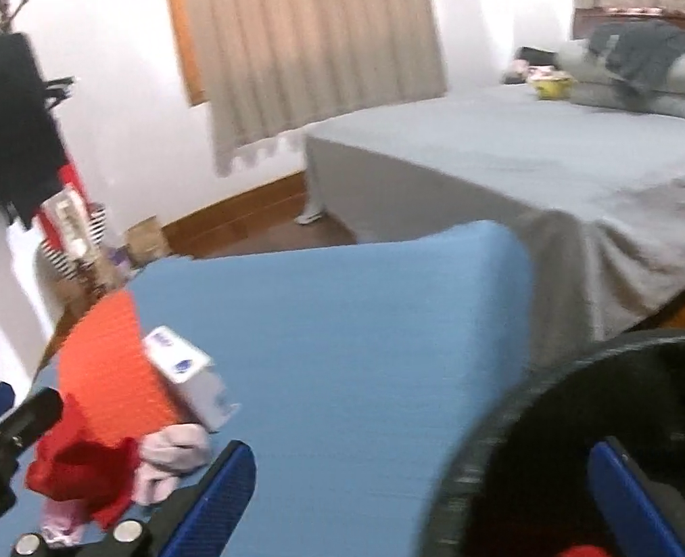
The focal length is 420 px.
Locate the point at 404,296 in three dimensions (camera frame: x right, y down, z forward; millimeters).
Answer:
(58, 17, 393)

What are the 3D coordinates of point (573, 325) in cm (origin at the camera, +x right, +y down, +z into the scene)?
(41.9, 8.0, 67.6)

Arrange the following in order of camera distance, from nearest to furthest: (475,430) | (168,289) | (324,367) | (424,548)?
(424,548) < (475,430) < (324,367) < (168,289)

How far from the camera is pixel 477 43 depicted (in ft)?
8.703

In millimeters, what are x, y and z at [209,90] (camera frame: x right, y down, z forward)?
(-818, -1099, 2187)

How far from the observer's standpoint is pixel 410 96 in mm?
2603

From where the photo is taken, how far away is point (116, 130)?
2.123 m

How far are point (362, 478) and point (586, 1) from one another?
3.205m

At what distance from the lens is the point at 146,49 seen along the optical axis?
6.547 feet

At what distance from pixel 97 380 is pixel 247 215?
2386 millimetres

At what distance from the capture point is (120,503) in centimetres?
24.7

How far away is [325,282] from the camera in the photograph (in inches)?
18.06

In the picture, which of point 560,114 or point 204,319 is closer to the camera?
point 204,319

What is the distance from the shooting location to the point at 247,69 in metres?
2.207

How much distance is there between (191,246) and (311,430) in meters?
2.357

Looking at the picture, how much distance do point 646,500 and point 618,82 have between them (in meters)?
1.778

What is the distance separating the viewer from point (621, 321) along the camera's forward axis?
733mm

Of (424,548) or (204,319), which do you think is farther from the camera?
(204,319)

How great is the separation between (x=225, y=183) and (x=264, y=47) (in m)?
0.865

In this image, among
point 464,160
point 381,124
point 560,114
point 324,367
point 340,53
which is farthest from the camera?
point 340,53

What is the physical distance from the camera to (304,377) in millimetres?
330

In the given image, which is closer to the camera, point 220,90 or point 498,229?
point 498,229

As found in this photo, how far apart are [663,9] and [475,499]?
2880 millimetres
